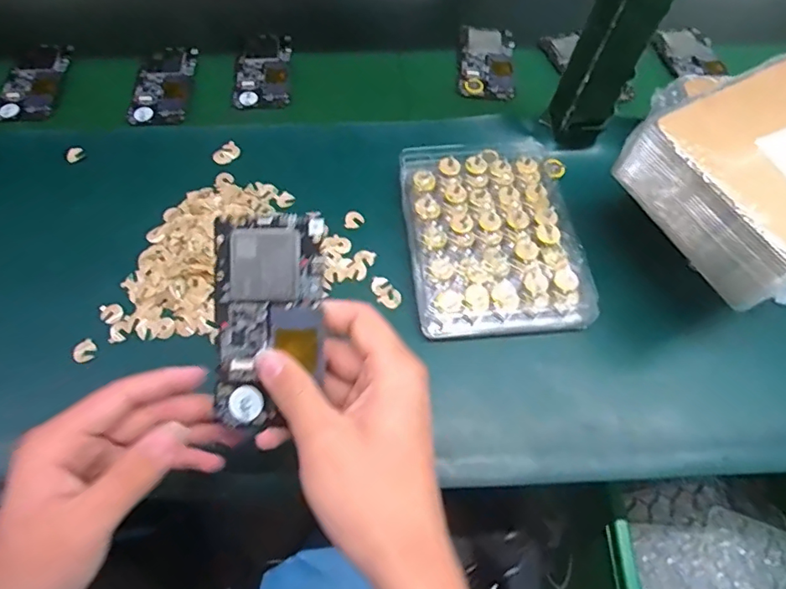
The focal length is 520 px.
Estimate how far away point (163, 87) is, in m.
0.579
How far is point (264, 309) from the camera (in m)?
0.306
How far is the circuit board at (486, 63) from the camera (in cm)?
61.9
